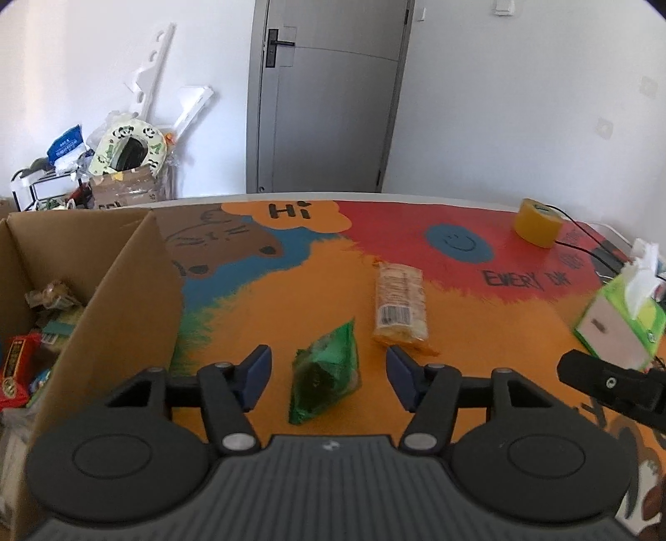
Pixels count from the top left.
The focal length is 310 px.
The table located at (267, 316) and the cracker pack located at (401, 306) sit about 10.5 cm from each other.
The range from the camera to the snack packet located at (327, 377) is 16.0 cm.
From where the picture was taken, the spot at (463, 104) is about 105.9 cm away.
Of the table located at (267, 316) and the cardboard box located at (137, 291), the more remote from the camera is the table.
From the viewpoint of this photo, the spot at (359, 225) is 37.1 cm away.
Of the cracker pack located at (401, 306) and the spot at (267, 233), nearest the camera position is the cracker pack located at (401, 306).
